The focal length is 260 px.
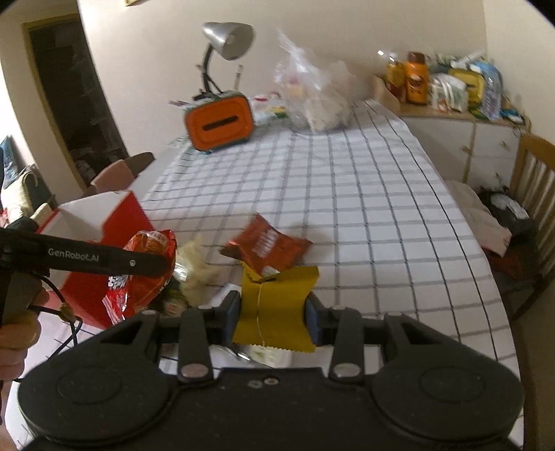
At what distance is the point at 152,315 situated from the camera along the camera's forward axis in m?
0.084

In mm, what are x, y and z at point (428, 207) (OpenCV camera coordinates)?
(262, -47, 376)

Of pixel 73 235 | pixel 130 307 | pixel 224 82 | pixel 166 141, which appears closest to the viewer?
pixel 130 307

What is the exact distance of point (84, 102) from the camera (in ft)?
7.426

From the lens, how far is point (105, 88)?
973 mm

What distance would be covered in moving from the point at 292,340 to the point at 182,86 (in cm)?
118.3

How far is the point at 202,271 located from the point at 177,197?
301 millimetres

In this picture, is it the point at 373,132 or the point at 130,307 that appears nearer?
the point at 130,307

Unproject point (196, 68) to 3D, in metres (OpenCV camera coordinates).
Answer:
(-0.329, -0.723, 0.906)

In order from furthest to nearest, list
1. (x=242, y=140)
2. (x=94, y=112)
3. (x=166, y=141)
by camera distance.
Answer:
(x=94, y=112), (x=166, y=141), (x=242, y=140)

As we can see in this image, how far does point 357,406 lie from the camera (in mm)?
45

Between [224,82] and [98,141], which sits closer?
[224,82]

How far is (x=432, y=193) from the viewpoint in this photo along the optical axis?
40.0 centimetres

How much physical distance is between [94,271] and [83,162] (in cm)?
376.9

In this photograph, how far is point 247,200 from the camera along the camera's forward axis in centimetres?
49.2

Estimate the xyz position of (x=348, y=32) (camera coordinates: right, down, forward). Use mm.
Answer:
(293, -792, 738)

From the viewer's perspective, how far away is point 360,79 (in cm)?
86.5

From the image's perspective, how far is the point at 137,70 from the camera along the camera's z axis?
91.0 cm

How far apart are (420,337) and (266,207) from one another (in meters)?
0.403

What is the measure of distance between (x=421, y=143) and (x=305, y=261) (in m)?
0.656

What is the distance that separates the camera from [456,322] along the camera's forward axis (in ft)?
0.756

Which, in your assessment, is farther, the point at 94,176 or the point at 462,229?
the point at 94,176

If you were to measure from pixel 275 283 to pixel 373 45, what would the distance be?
106.7cm
